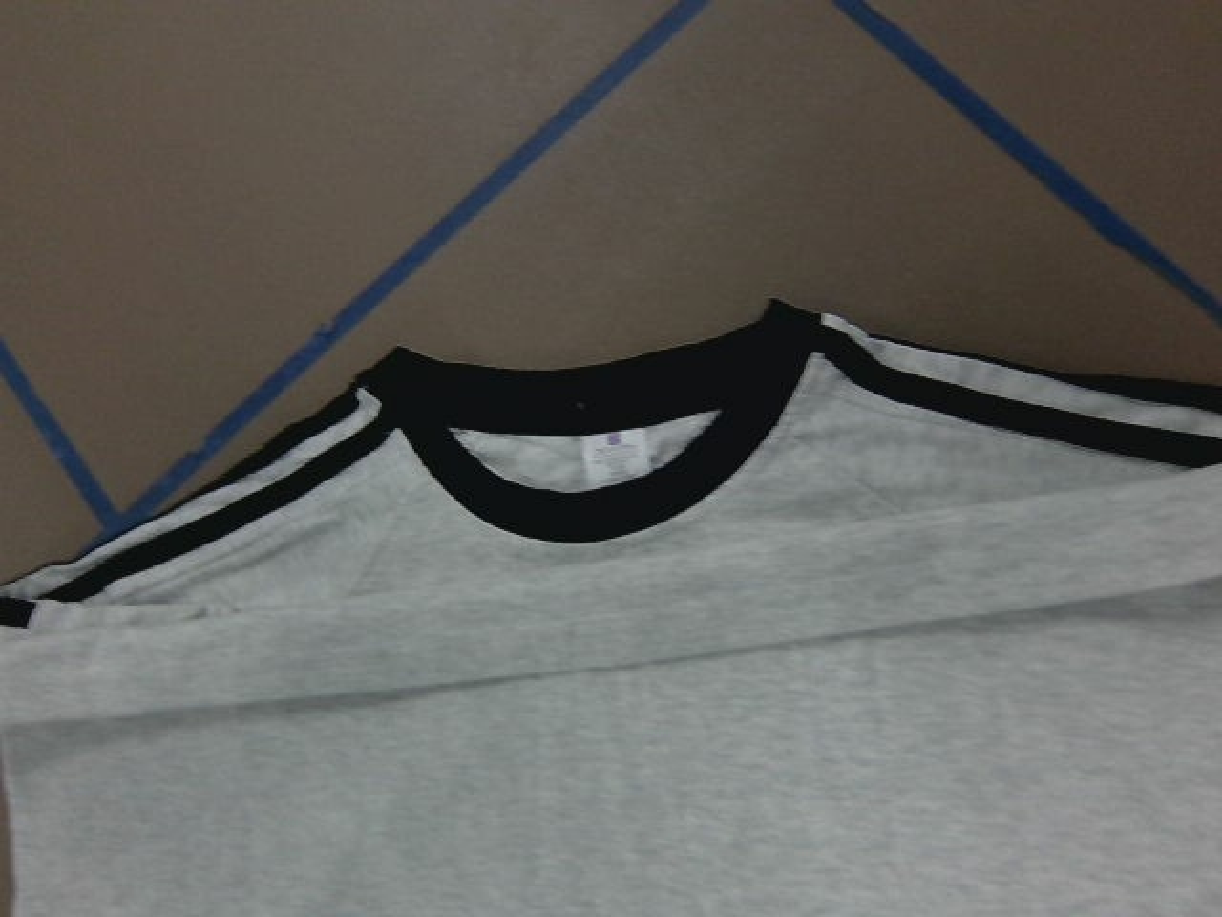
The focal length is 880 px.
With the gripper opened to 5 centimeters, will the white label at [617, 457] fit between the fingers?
Yes.
